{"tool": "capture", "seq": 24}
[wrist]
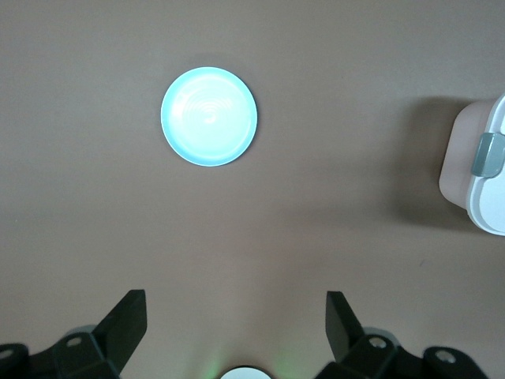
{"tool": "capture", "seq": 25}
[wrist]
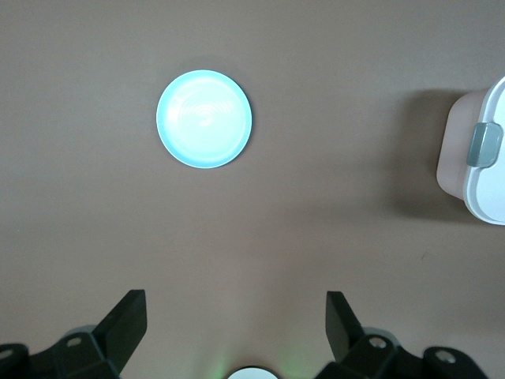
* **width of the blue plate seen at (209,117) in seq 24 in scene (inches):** 7.4
